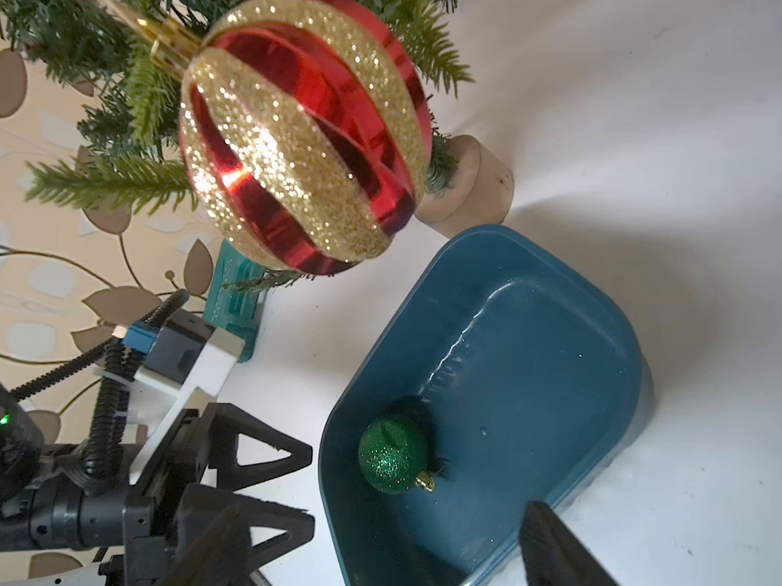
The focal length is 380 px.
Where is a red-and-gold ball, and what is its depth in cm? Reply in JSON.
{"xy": [305, 131], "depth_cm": 9.0}
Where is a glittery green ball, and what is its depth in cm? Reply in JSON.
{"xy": [392, 453], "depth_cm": 30.6}
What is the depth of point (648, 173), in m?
0.248
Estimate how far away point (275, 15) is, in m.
0.094
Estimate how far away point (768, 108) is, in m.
0.209
